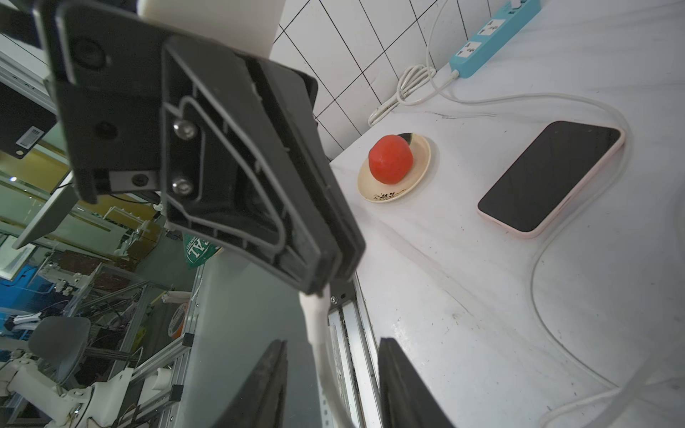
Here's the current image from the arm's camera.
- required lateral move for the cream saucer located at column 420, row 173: right
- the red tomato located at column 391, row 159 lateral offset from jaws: right by 9.2 centimetres
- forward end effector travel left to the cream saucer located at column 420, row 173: 33.6 centimetres
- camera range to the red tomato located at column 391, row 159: 41.0 centimetres
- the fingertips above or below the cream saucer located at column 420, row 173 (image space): below
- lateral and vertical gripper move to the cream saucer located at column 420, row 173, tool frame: right by 14.3 centimetres, down by 3.8 centimetres
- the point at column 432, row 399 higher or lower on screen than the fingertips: lower
